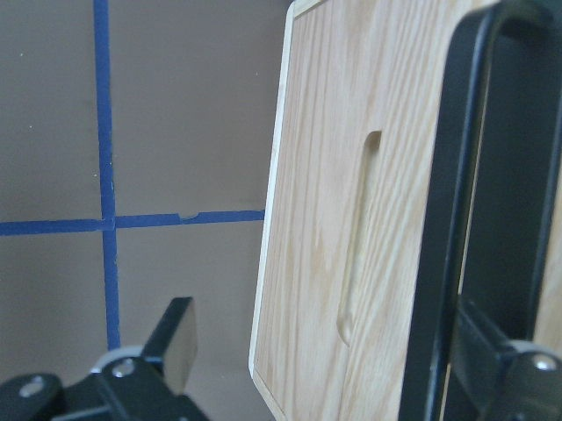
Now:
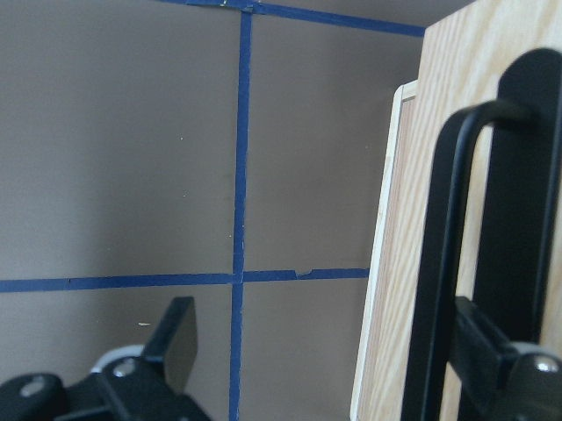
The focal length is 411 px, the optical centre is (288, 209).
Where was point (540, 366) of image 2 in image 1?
on the gripper
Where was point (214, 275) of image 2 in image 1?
[79, 221]
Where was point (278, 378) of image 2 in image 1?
hidden
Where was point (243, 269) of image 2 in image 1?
[115, 214]
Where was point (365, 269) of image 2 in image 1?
[260, 211]
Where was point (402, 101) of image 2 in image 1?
[294, 19]
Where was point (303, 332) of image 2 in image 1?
[192, 282]
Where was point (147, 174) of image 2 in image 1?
out of view
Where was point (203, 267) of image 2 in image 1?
[63, 212]
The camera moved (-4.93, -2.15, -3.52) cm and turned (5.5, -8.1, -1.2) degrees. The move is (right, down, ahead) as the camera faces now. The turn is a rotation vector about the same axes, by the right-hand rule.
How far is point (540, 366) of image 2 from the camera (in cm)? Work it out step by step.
In image 1: it moves with the camera, so can't triangulate
Depth ≈ 9.8 cm
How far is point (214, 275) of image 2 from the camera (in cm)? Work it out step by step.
In image 1: (79, 221)
Lens distortion: small
With the camera's turn undone = (79, 221) rotated by (-5.5, 8.1, 1.2) degrees = (146, 255)
Shift in x = 146 - 214 = -68 px
Pixels from centre = 146 - 288 = -142 px
Depth = (focal length · move right - pixels from centre · move ahead) / shift = (411 · (-4.93) - (-142) · (-3.52)) / (-68) = (-2026.23 - 499.84) / (-68) = -2526.07 / (-68) = 37.1 cm
